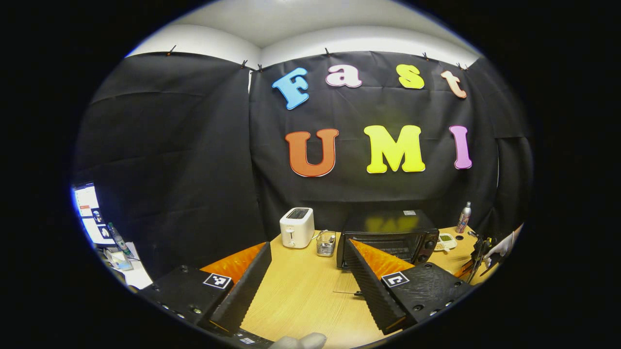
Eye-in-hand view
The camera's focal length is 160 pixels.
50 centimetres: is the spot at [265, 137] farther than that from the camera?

Yes.

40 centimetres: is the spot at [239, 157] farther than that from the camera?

Yes.

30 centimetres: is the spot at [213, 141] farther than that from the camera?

Yes.

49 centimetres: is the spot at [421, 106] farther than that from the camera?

Yes.

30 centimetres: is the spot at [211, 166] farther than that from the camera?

Yes.

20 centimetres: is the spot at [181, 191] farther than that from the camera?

Yes.

